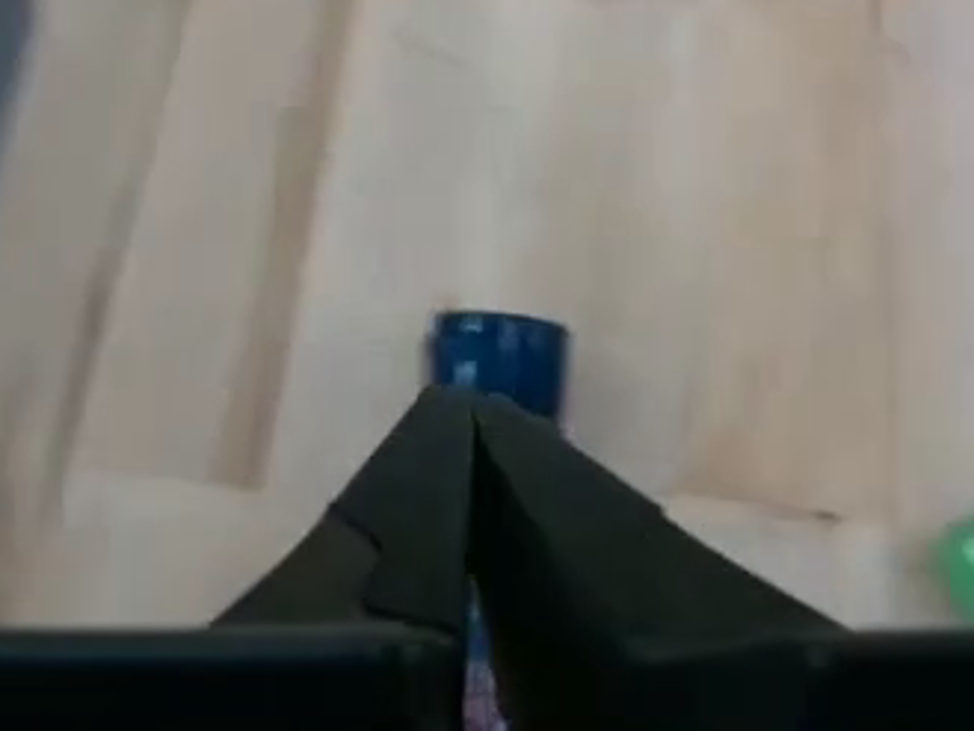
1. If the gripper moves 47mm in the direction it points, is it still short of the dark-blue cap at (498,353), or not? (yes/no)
Yes
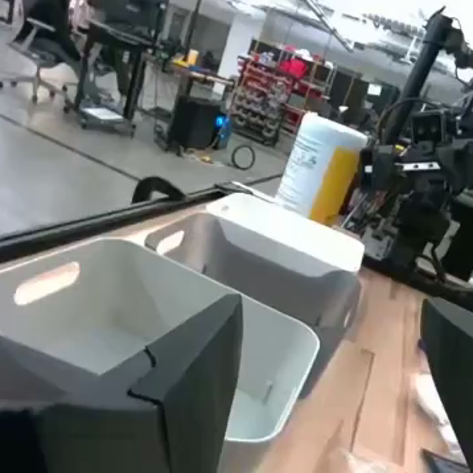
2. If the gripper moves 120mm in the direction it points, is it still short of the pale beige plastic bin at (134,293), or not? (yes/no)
Yes
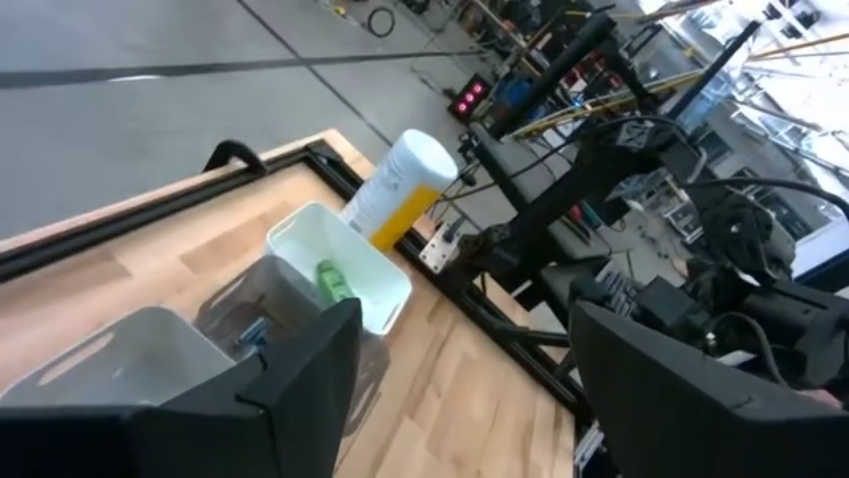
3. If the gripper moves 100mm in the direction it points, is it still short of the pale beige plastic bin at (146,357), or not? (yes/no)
Yes
